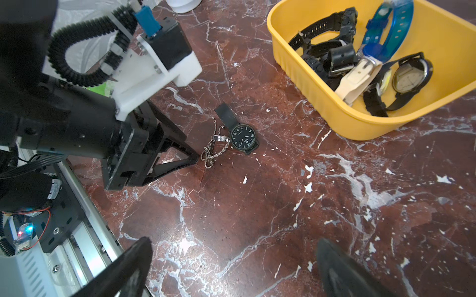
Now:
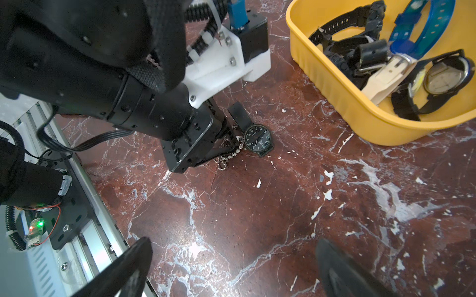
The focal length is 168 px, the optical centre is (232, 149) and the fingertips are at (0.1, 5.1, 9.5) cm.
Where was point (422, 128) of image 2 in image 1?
[387, 123]
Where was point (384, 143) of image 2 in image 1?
[357, 138]
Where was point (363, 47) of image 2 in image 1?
[333, 51]
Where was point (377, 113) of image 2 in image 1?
[347, 111]
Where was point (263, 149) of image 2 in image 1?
[248, 147]
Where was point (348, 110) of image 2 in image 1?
[324, 108]
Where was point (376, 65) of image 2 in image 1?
[346, 67]
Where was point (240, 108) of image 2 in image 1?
[225, 109]
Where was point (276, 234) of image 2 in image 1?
[261, 226]
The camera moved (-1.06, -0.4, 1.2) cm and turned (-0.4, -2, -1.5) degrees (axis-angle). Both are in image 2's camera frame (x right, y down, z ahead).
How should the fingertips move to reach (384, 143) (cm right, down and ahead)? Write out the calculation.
In image 1: (357, 138)
Lens distortion: small
Corrected for the turn = (357, 138) rotated by (0.4, 2, 1.5) degrees = (367, 140)
Disparity in x = 367 - 384 = -17 px
Pixels from centre = 367 - 232 = 135 px
Depth = (focal length * move right - pixels from centre * move ahead) / disparity = (168 * (-1.06) - 135 * 1.2) / (-17) = (-178.08 - 162) / (-17) = -340.08 / (-17) = 20.0 cm
Right of the camera = (x - centre x) * depth / focal length = (384 - 232) * 20.0 / 168 = 18.1 cm
Down from the camera = (y - centre y) * depth / focal length = (143 - 149) * 20.0 / 168 = -0.7 cm
Offset = (right, down, depth) - fingertips = (18.1, -0.7, 20.0) - (0.1, 5.1, 9.5) = (18.0, -5.8, 10.5) cm
Between the fingers? no
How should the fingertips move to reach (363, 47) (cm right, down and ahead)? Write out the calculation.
In image 1: (333, 51)
Lens distortion: small
Corrected for the turn = (333, 51) rotated by (0.4, 2, 1.5) degrees = (344, 50)
Disparity in x = 344 - 363 = -19 px
Pixels from centre = 344 - 232 = 112 px
Depth = (focal length * move right - pixels from centre * move ahead) / disparity = (168 * (-1.06) - 112 * 1.2) / (-19) = (-178.08 - 134.4) / (-19) = -312.48 / (-19) = 16.4 cm
Right of the camera ≈ 12.9 cm
Down from the camera ≈ -9.3 cm
Offset = (right, down, depth) - fingertips = (12.9, -9.3, 16.4) - (0.1, 5.1, 9.5) = (12.8, -14.4, 6.9) cm
Between the fingers? no
